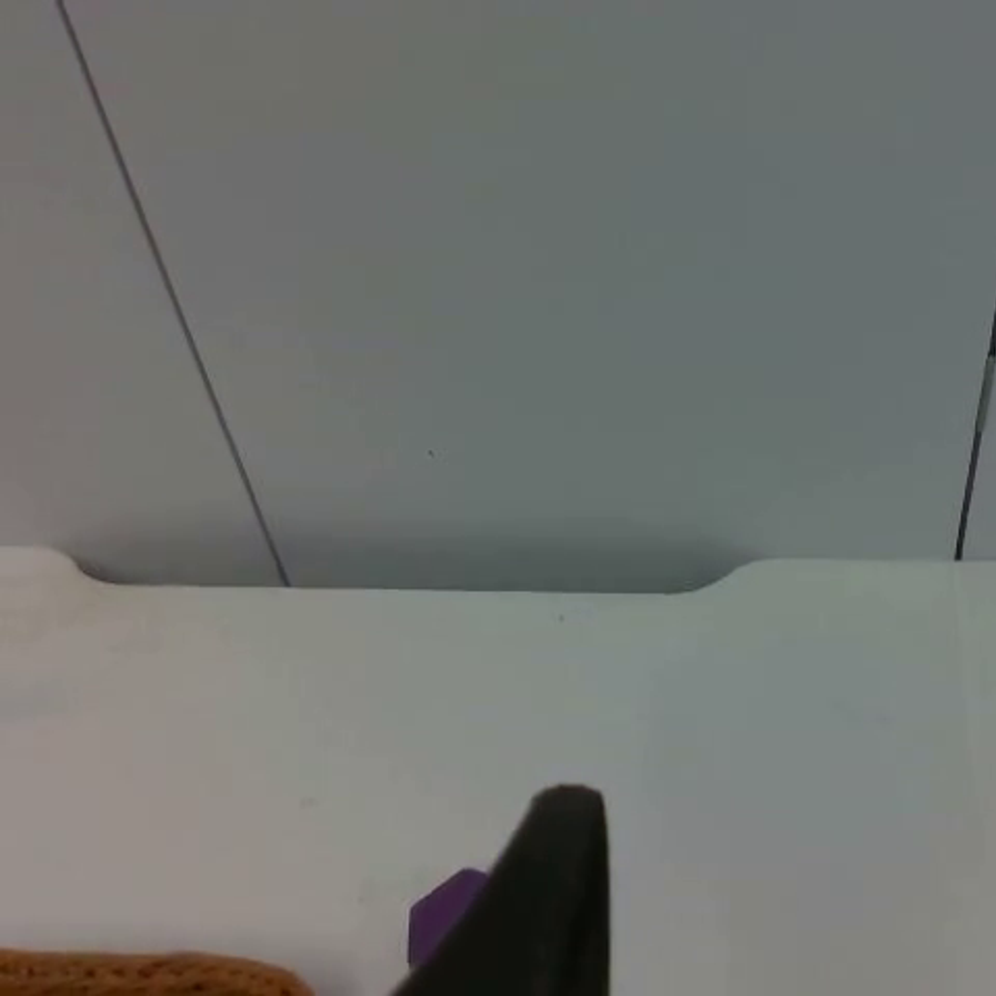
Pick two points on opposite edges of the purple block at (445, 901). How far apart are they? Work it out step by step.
Actual size ≈ 4.5 cm
Endpoints: (407, 947), (473, 869)
Apparent size = √((473 − 407)² + (947 − 869)²) = 102 px
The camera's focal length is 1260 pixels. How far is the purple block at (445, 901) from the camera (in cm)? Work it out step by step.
Depth = focal length × actual size / apparent size = 1260 × 4.5 / 102 = 55.6 cm
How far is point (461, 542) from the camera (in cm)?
75.4
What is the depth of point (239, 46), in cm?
54.5
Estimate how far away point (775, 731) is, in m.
0.648
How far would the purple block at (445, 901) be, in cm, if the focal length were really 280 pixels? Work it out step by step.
Depth = focal length × actual size / apparent size = 280 × 4.5 / 102 = 12.4 cm
